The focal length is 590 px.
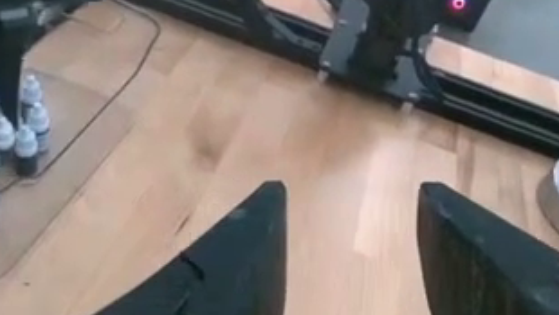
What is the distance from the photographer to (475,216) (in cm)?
9.1

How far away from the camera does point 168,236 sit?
1.598 ft

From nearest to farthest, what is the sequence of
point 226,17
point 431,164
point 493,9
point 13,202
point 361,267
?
point 13,202 → point 361,267 → point 431,164 → point 226,17 → point 493,9

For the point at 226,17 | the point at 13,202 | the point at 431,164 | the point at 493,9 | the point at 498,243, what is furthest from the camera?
the point at 493,9

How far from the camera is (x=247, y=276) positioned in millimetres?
73

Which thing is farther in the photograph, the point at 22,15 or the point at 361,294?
the point at 361,294

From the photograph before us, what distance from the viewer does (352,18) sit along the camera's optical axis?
0.759 meters

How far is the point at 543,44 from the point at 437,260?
3.051 m

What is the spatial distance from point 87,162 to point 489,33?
2592 mm

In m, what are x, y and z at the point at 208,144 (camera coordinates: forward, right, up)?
(0.573, -0.069, 0.013)

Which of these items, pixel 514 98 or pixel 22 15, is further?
pixel 514 98

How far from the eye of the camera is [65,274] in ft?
1.448

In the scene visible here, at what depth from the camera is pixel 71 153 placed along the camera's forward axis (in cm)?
52.4

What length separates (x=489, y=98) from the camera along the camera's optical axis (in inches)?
28.57

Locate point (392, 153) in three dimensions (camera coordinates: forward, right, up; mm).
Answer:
(633, 122, 5)

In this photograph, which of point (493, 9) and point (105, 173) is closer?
point (105, 173)

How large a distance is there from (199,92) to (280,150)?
11.1 cm

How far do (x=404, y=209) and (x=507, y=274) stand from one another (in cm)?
51.4

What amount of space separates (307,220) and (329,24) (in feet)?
1.145

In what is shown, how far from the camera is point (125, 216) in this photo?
49.1 centimetres

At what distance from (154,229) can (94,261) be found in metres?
0.055

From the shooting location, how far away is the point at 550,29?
2954 mm

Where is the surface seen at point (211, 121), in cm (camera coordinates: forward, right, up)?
(59.8, -6.8, 3.7)
